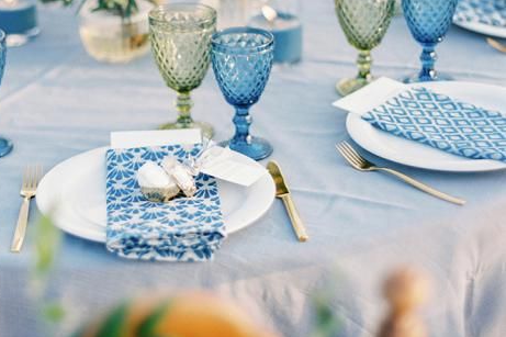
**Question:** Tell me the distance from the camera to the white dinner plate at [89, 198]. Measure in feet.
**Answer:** About 6.1 feet

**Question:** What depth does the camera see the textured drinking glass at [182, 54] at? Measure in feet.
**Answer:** About 6.5 feet

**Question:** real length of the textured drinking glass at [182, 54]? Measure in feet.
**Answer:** About 0.5 feet

